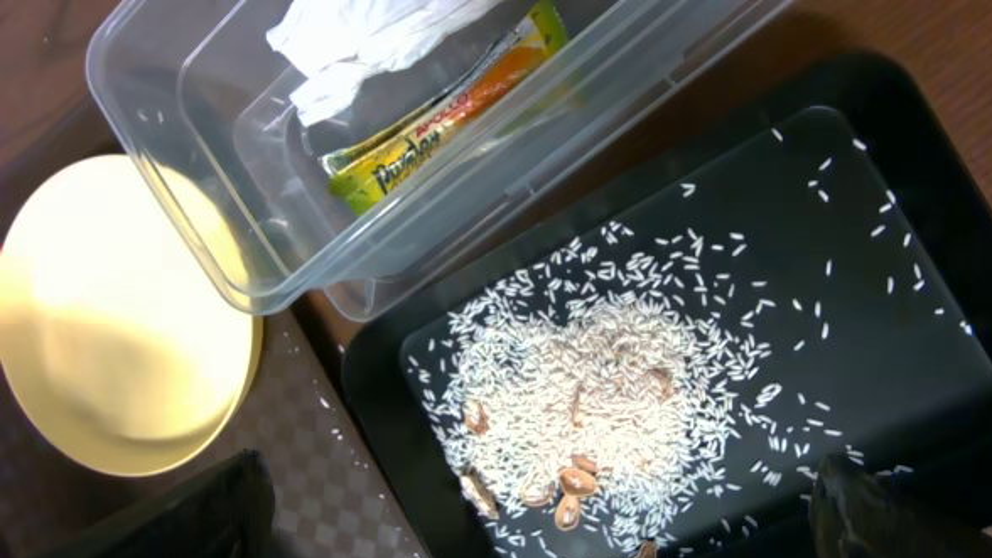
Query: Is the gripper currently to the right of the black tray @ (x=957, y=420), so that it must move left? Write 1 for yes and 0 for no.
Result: 0
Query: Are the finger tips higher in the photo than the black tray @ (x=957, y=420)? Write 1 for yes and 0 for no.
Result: 0
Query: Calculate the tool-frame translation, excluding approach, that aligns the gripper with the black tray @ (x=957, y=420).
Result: right by 18.2 centimetres; down by 7.4 centimetres
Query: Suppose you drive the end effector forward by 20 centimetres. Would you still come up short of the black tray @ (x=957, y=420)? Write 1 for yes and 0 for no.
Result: 0
